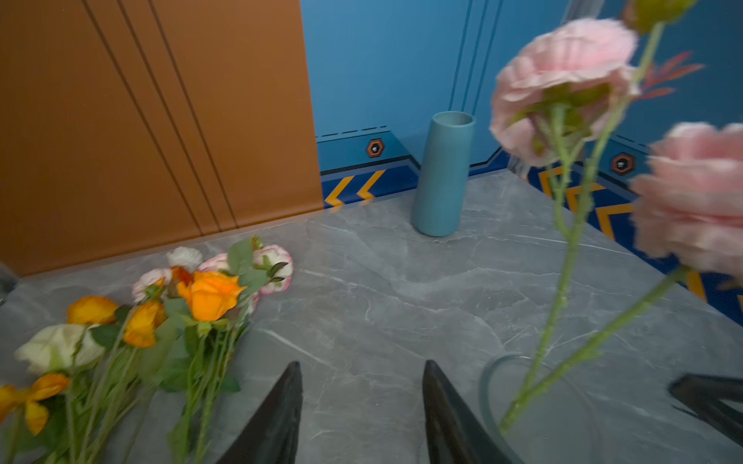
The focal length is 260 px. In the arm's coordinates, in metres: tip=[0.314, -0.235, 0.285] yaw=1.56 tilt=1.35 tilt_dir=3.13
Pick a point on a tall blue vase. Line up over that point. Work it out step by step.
Tall blue vase: at (445, 169)
Spot straight below the gripper: below the image
Offset right in the image ≈ 0.152 m
Offset up in the image ≈ 0.370 m
Image right, in the arm's axes = (cos(yaw), sin(yaw)) = (cos(1.56), sin(1.56)) = (0.011, 1.000)
Image up, in the arm's axes = (-sin(yaw), cos(yaw)) = (-1.000, 0.011)
Move = offset right · image right + offset up · image up = 0.152 · (0.011, 1.000) + 0.370 · (-1.000, 0.011) = (-0.368, 0.156) m
Goal = tip + move = (0.314, -0.235) + (-0.368, 0.156) = (-0.054, -0.079) m
Length of the move = √((-0.368)² + 0.156²) = 0.400 m
Already lined up (within 0.02 m)? 0.400 ≥ 0.02, so no
